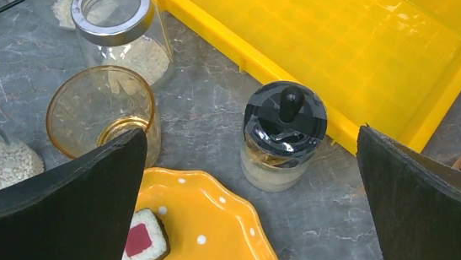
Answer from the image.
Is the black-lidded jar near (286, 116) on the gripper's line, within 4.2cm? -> no
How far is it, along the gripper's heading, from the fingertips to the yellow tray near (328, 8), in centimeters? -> 28.9cm or so.
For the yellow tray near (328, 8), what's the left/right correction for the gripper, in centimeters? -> 9.5cm right, approximately.
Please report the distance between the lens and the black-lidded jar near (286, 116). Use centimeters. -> 25.8cm.
